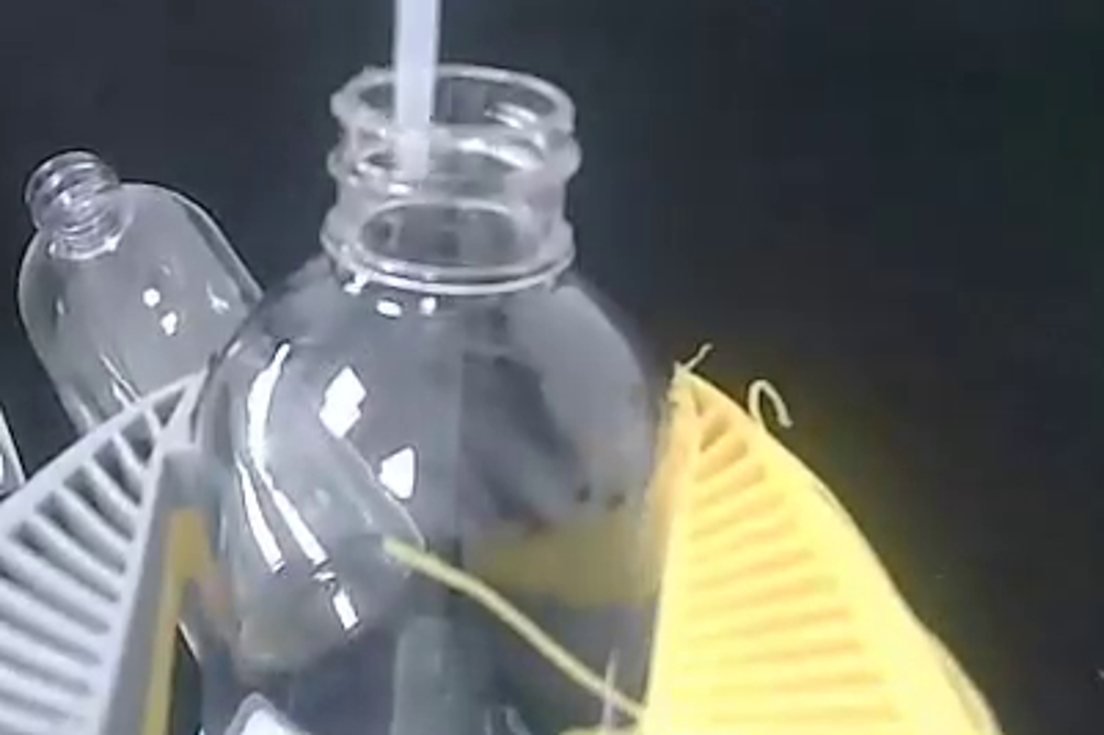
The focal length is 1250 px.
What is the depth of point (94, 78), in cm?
34.3
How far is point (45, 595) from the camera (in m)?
0.095
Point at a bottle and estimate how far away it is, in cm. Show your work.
Pixel: (433, 397)
Edge pixels: (218, 487), (648, 487)
Apparent size = 648 - 218 = 430 px
True size ≈ 3.8 cm
Distance from the camera = focal length · true size / apparent size = 1250 · 3.8 / 430 = 11.0 cm
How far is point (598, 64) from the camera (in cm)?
34.0
